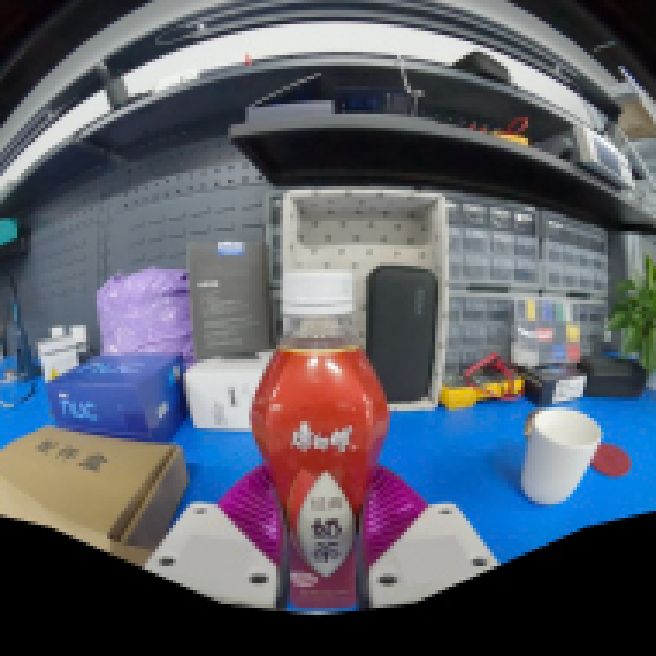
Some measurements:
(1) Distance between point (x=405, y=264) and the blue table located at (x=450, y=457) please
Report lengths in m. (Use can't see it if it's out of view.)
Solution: about 0.324 m
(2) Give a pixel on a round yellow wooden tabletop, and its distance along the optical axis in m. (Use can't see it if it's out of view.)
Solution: can't see it
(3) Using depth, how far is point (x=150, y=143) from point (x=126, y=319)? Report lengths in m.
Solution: about 0.571 m
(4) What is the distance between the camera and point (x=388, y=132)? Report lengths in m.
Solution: about 0.373 m
